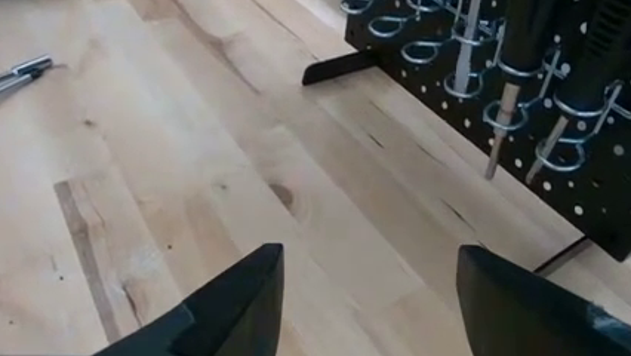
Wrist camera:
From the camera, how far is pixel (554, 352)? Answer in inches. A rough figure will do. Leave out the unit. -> 3
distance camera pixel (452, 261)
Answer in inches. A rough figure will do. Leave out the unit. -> 12
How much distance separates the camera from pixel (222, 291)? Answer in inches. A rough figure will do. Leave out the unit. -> 3
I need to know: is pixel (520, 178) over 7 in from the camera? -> Yep
